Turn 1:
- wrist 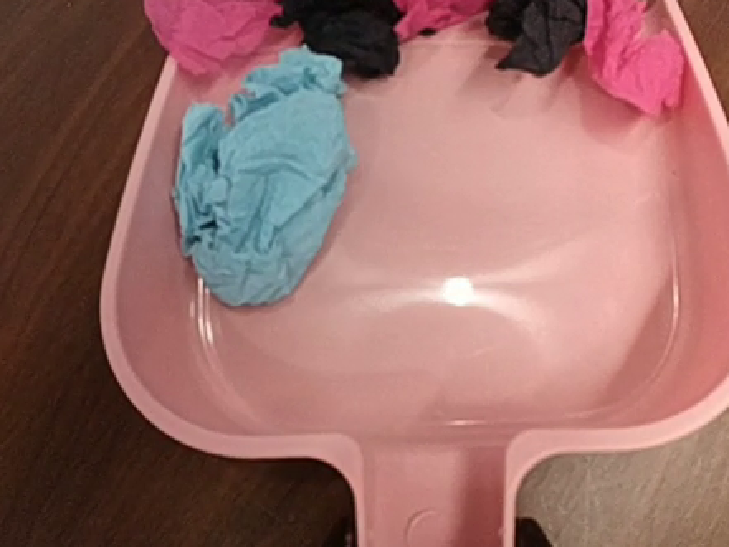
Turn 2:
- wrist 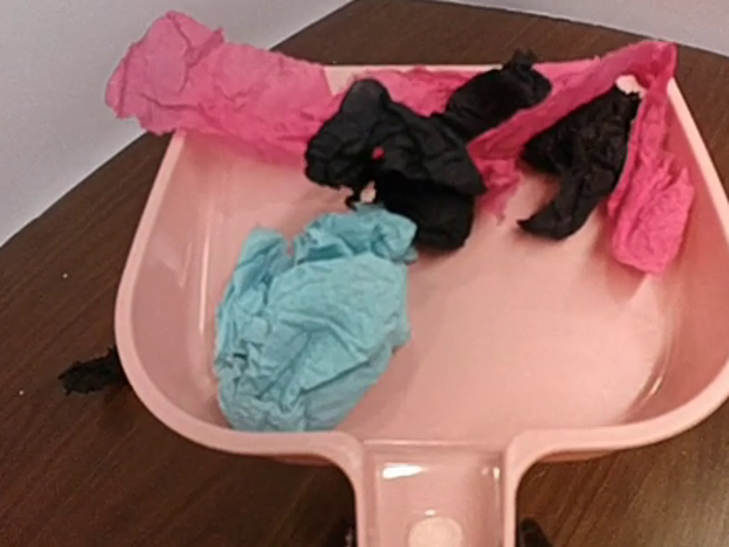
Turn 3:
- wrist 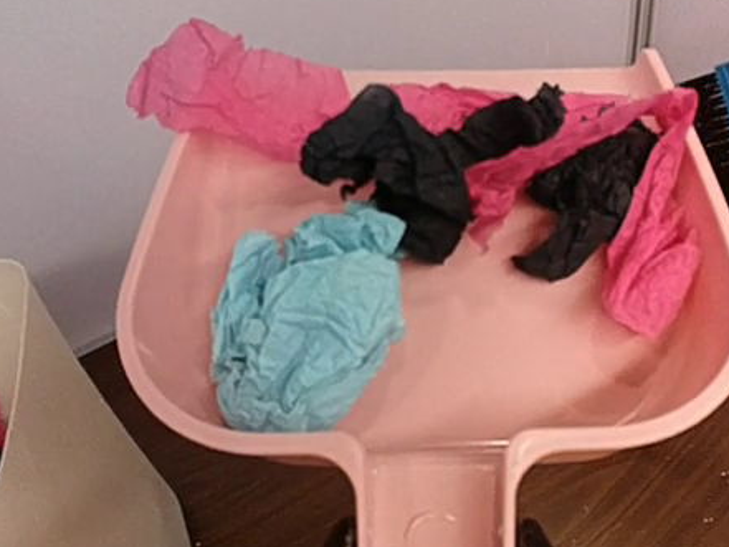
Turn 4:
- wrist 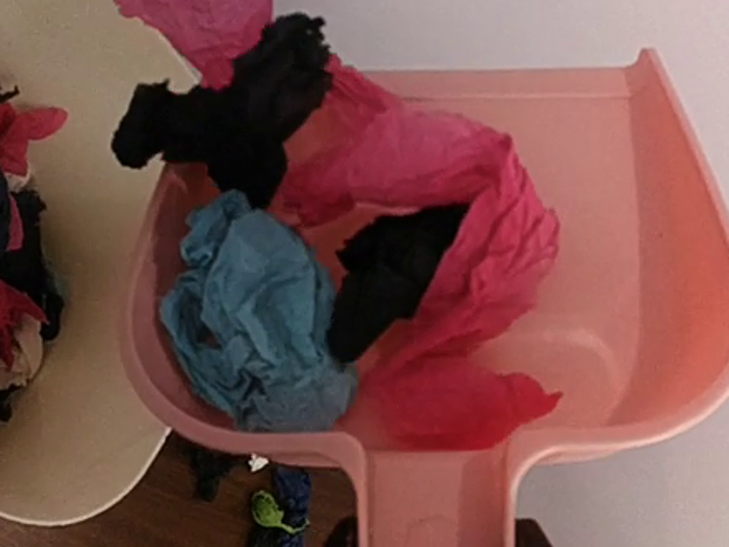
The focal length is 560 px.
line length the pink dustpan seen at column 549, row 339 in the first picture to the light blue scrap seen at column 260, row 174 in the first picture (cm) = 7.6
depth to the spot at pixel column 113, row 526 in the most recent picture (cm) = 40.5
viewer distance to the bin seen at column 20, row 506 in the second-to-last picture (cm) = 19.4
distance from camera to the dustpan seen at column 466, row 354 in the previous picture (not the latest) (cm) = 12.7
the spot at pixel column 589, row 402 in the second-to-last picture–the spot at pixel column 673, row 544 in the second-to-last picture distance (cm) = 35.1
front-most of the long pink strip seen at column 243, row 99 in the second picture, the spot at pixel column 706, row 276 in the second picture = spot at pixel column 706, row 276 in the second picture
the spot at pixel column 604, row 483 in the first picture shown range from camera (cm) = 11.9
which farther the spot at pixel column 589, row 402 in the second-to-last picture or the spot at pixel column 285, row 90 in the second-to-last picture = spot at pixel column 285, row 90 in the second-to-last picture
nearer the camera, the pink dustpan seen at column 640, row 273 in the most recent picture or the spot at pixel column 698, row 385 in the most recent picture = spot at pixel column 698, row 385 in the most recent picture
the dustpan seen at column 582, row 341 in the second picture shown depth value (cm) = 12.3
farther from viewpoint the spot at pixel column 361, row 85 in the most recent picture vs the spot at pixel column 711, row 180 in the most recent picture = spot at pixel column 361, row 85 in the most recent picture
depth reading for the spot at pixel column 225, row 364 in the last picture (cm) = 12.0
